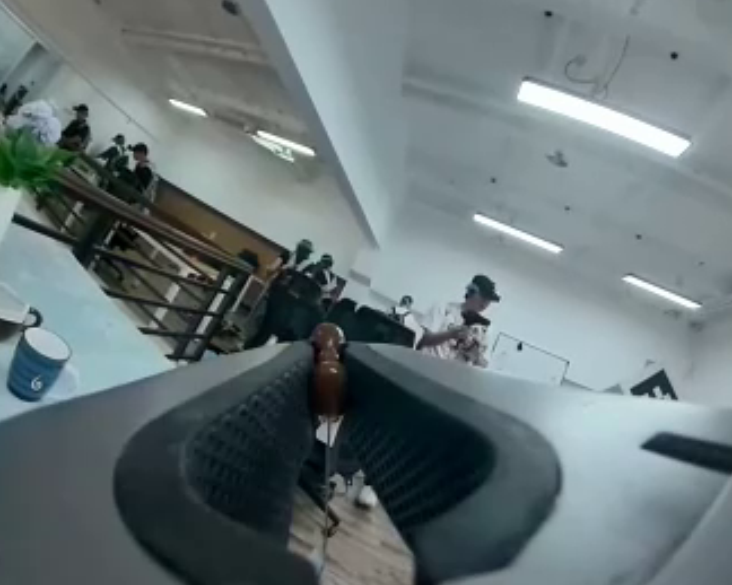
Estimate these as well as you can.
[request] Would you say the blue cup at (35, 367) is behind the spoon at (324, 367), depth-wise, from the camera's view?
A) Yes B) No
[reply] A
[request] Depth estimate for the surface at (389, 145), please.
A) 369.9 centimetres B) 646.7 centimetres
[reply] A
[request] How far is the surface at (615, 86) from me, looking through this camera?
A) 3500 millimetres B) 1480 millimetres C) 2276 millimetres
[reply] C
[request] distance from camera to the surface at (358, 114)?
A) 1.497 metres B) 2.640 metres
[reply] B
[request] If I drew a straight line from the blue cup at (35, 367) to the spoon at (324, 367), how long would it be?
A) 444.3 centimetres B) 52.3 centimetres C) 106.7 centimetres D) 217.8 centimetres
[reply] B
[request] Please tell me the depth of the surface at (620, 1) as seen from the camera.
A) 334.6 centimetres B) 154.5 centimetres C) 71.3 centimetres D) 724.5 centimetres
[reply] B
